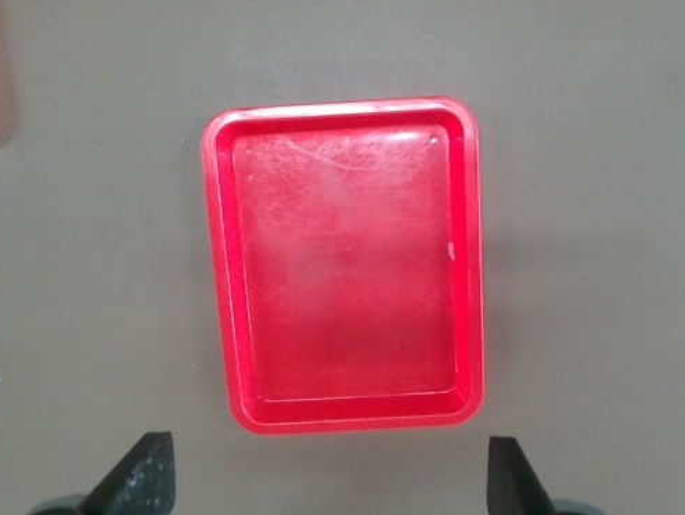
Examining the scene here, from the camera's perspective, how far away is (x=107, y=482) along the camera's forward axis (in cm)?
12.5

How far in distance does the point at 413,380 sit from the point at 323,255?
0.548 feet

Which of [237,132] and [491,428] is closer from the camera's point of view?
[237,132]

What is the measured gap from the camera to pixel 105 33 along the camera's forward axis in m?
0.536

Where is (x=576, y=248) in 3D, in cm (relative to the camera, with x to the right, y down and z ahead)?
(24.5, -0.9, 54.6)

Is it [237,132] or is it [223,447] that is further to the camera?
[223,447]

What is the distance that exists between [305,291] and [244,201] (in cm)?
11.3

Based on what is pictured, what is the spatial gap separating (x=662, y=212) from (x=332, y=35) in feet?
1.252

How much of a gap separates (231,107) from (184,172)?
8.2cm

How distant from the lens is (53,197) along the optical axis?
568 millimetres

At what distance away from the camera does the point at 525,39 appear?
1.684 ft

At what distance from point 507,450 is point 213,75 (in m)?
0.493

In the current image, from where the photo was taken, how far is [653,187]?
0.531 meters

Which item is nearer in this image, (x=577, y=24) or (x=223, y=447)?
(x=577, y=24)

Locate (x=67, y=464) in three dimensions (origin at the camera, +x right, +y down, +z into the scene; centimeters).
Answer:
(-31.1, 23.4, 62.1)

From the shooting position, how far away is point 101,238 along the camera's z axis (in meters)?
0.573

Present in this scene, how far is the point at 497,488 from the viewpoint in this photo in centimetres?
13.7

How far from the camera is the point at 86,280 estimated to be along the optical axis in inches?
22.90

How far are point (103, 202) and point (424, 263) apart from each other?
0.339 m

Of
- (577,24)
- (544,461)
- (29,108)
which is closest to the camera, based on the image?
(577,24)

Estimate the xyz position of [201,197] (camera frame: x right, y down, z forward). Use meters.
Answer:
(-0.145, -0.062, 0.559)

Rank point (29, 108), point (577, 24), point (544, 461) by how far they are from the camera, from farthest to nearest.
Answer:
point (544, 461) → point (29, 108) → point (577, 24)

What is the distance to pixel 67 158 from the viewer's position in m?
0.560
